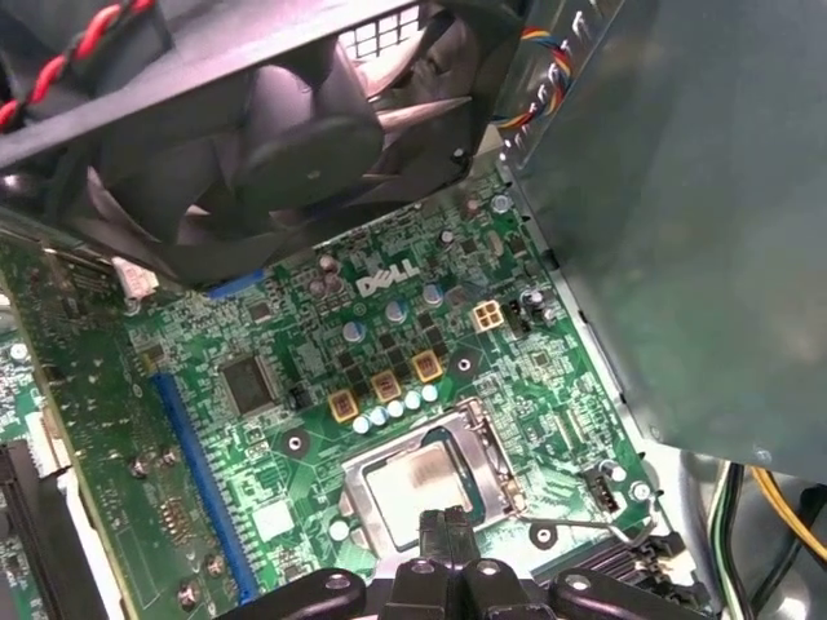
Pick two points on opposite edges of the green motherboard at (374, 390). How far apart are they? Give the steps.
True size ≈ 18.2 cm
Endpoints: (70, 444), (585, 354)
Apparent size = √((585 − 70)² + (444 − 354)²) = 523 px
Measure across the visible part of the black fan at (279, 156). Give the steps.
True size ≈ 9.3 cm
Endpoints: (79, 237), (507, 65)
Apparent size = √((507 − 79)² + (237 − 65)²) = 461 px
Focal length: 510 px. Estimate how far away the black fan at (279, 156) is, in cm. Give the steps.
Distance from the camera = focal length × true size / apparent size = 510 × 9.3 / 461 = 10.3 cm
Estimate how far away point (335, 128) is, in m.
0.104
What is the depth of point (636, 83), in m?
0.129
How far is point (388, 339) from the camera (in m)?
0.209
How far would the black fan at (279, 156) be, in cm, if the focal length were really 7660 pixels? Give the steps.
Distance from the camera = focal length × true size / apparent size = 7660 × 9.3 / 461 = 154.5 cm
